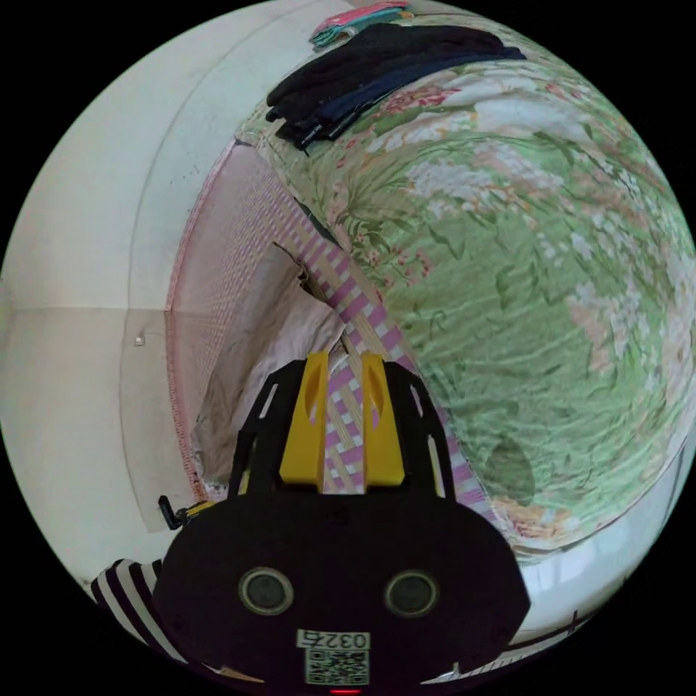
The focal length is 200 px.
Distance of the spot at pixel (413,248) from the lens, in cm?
13.3 centimetres.
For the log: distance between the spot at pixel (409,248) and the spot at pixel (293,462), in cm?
15.1 centimetres.
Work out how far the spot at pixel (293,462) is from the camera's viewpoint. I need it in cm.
6.3 centimetres.
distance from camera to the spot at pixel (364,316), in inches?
8.6 inches.
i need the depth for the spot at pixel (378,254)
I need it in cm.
15.9 centimetres.
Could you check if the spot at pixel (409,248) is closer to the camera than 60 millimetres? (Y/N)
N.
